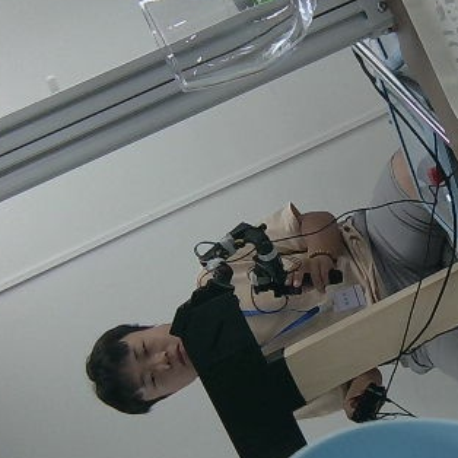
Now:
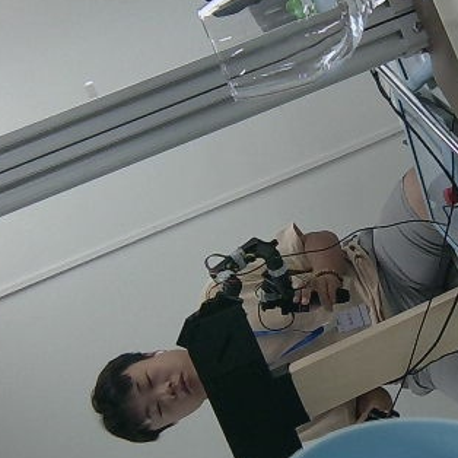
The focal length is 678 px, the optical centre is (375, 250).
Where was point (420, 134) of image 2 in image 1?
[404, 115]
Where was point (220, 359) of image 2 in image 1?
[214, 347]
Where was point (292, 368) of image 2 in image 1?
[287, 352]
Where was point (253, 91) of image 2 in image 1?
[206, 80]
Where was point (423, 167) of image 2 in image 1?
[409, 147]
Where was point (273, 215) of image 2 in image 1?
[270, 197]
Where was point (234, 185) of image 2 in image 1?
[228, 170]
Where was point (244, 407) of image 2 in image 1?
[239, 394]
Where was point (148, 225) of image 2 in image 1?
[144, 214]
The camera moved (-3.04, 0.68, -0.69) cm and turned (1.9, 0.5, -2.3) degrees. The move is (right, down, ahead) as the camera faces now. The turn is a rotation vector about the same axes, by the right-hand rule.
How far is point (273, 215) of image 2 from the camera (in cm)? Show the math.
Same point in image 1: (270, 197)
Lens distortion: small
Without the rotation = (270, 197) rotated by (-1.9, -0.5, 2.3) degrees = (266, 215)
Parallax in x = 266 - 273 = -7 px, too small to triangulate
Depth by eye ≈ 254.3 cm
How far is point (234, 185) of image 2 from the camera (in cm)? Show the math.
Same point in image 1: (228, 170)
Lens distortion: small
Without the rotation = (228, 170) rotated by (-1.9, -0.5, 2.3) degrees = (225, 187)
Parallax in x = 225 - 234 = -9 px, too small to triangulate
Depth by eye ≈ 252.6 cm
